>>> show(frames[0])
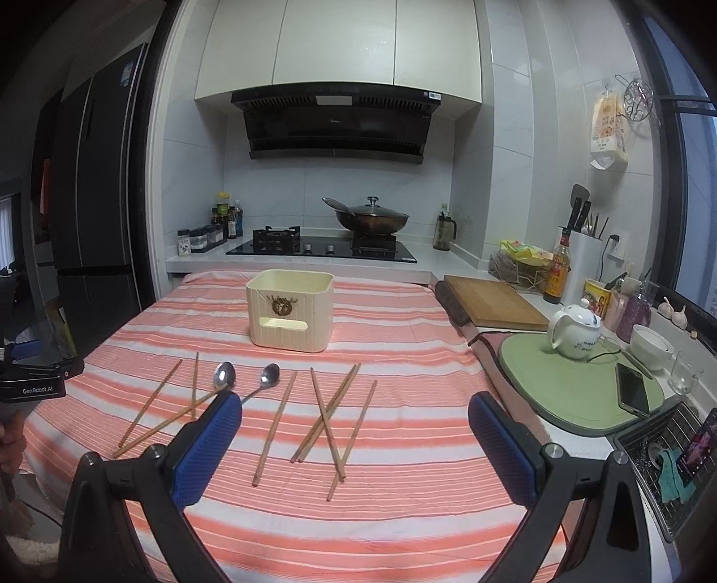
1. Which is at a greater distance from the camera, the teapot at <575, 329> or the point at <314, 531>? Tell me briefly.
That would be the teapot at <575, 329>.
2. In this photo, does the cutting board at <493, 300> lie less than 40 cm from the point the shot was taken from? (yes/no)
No.
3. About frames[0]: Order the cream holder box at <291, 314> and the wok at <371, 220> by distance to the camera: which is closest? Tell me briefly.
The cream holder box, I think.
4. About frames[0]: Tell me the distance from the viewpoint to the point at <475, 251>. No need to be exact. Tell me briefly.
105 cm, roughly.
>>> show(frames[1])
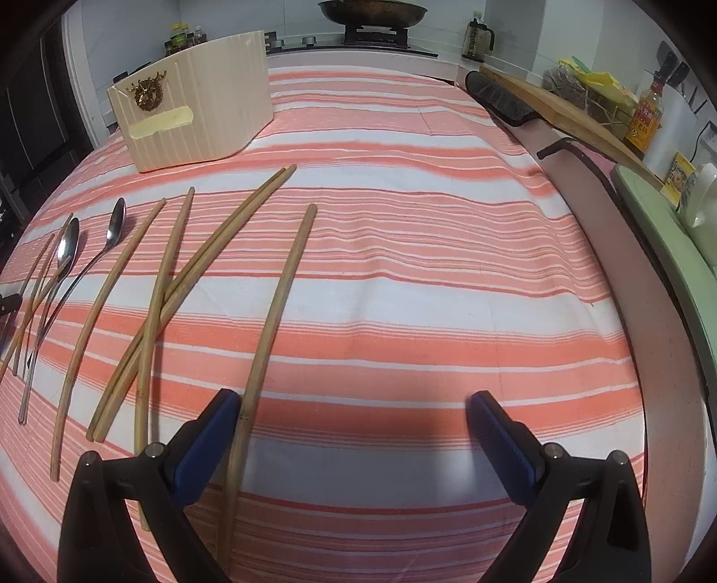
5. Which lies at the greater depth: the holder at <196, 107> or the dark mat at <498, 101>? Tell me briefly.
The dark mat, by depth.
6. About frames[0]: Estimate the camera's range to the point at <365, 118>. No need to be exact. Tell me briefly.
Close to 105 cm.
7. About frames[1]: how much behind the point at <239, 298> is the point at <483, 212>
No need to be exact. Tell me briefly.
Depth difference is 4 cm.
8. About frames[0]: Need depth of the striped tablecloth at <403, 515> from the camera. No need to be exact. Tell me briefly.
Somewhere near 23 cm.
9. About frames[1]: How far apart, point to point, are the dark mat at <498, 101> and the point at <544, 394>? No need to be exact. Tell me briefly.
That's roughly 38 cm.
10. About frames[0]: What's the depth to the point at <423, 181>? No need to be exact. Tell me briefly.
I'd estimate 133 cm.
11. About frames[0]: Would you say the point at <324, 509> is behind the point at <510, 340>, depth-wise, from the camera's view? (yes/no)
No.
